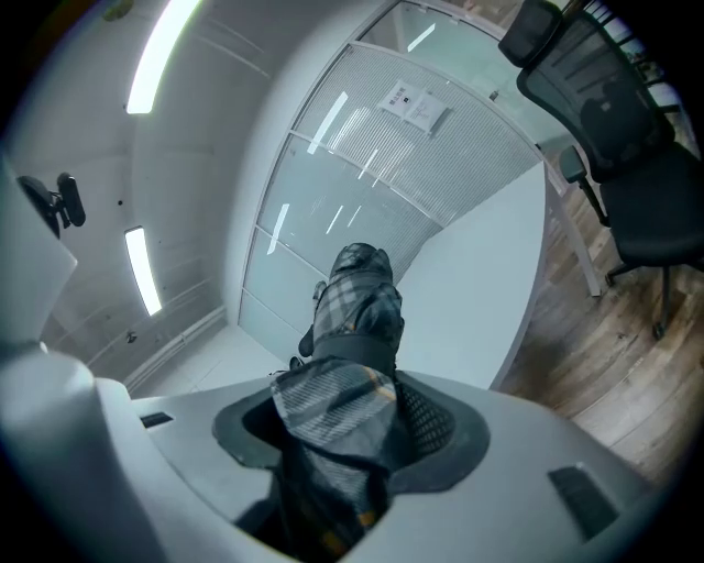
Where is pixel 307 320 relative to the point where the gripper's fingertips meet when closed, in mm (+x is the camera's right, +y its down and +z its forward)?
(-550, 401, 1901)

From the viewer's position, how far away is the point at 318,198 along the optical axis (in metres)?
1.38

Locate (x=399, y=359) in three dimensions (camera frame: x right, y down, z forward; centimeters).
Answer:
(16.8, 26.4, 54.5)

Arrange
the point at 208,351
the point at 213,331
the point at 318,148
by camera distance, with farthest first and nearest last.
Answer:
1. the point at 213,331
2. the point at 208,351
3. the point at 318,148

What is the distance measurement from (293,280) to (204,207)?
1.62m

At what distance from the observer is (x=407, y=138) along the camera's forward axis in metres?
0.99

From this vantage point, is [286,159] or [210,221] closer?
[286,159]

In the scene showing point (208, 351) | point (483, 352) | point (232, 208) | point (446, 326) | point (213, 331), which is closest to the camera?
point (483, 352)

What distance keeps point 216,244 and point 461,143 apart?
2.91 m

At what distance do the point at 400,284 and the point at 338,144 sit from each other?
1242 mm

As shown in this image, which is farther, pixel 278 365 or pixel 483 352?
pixel 278 365

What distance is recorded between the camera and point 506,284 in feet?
0.99

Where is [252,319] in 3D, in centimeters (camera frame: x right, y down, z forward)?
(-154.9, 54.9, 233.5)

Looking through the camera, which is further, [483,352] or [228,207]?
[228,207]

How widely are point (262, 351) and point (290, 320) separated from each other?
104.8cm

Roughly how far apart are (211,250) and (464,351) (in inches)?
111.79

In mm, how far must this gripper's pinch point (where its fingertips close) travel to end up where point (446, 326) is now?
438

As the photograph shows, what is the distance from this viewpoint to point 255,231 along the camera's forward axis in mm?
1689

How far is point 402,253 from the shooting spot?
1386mm

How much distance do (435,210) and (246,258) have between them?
2084 mm

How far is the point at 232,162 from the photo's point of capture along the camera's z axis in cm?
138.4

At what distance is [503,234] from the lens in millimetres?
406

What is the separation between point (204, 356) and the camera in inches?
77.13

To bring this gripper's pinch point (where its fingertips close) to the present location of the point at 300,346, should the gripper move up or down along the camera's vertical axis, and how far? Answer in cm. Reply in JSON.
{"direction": "down", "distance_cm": 44.6}

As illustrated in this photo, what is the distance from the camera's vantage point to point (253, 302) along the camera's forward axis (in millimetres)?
2173

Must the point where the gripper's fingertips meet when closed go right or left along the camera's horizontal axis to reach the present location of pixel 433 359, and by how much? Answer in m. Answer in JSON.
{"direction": "right", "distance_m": 0.223}

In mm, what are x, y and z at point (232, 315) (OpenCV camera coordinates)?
(-1992, 516, 2407)
